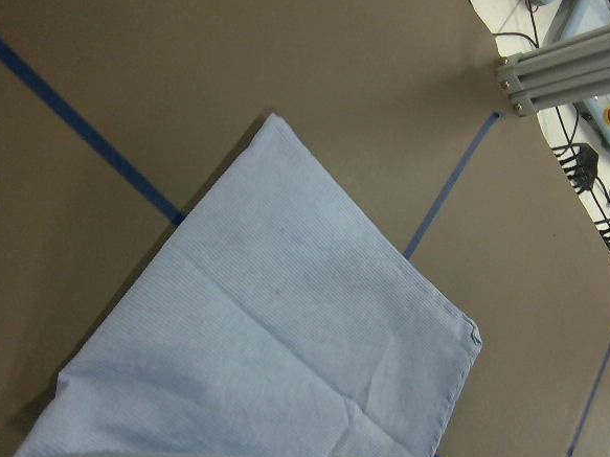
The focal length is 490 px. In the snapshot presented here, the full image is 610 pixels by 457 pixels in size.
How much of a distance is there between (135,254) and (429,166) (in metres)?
0.31

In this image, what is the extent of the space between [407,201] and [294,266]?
0.487 ft

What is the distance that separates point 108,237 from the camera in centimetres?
32.9

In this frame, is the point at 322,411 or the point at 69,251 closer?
the point at 69,251

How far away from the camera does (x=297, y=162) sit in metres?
0.41

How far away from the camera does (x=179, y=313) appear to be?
35.3cm

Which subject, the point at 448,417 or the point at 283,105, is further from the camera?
the point at 448,417

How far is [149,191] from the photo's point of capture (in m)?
0.34

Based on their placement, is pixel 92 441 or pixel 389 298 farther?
pixel 389 298

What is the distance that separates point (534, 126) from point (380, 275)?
314mm

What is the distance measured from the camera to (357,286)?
1.455ft

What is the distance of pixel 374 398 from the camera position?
17.66 inches

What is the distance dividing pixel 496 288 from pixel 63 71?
0.48 m

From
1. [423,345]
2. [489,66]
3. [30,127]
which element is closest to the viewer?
[30,127]

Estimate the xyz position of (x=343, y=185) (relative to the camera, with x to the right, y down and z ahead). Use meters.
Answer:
(0.035, -0.039, 0.441)

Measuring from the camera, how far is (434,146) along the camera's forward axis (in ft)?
1.67

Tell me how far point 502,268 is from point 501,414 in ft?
0.56

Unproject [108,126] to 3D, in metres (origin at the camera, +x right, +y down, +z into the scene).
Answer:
(-0.133, -0.069, 0.331)

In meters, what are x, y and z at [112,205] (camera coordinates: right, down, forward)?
(-0.131, -0.016, 0.331)

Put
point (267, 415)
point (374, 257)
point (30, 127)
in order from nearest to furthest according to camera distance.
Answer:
point (30, 127) → point (267, 415) → point (374, 257)

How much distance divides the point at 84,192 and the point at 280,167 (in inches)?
5.97

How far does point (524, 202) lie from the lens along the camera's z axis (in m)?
0.60

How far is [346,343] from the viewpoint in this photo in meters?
0.43
